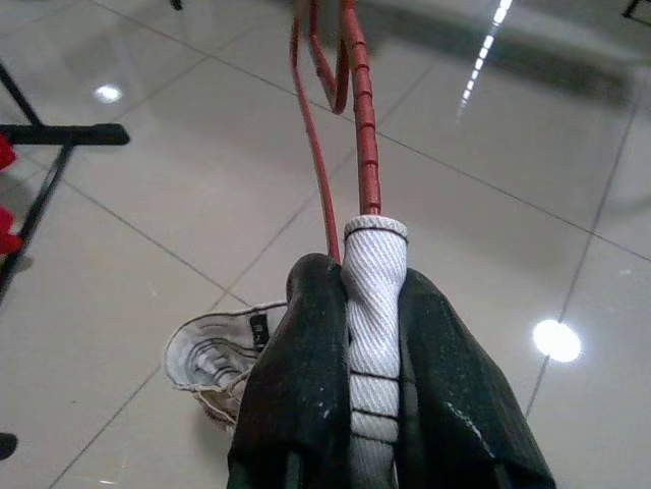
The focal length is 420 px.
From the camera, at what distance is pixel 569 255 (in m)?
0.879

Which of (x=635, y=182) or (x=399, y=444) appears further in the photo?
(x=635, y=182)

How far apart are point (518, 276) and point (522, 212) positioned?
167 mm

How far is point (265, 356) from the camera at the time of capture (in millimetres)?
67

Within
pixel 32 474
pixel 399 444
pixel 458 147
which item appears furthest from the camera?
pixel 458 147

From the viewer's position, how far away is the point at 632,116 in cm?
108.4

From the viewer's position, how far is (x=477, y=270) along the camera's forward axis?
2.805ft

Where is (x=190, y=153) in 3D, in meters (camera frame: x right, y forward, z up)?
(-0.335, 0.992, 0.221)

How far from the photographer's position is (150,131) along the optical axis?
1.022m

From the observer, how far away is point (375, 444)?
0.204 ft

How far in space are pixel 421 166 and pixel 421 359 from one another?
971mm

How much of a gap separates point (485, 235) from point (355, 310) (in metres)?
0.892

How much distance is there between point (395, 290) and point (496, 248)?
2.893ft

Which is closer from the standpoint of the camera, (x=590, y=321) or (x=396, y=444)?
(x=396, y=444)

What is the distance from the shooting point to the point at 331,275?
0.080m

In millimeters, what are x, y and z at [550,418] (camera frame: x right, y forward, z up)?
(384, 707, -300)

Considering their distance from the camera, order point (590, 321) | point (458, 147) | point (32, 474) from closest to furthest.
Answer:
point (32, 474)
point (590, 321)
point (458, 147)

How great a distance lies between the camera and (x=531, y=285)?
0.841 metres

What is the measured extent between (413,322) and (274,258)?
79.8 cm

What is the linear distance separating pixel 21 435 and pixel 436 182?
3.052 feet

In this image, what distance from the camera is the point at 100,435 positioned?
2.195ft

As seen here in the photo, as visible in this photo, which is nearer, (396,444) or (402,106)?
(396,444)

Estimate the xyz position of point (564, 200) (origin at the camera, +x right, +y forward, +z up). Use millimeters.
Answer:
(545, 948, 103)
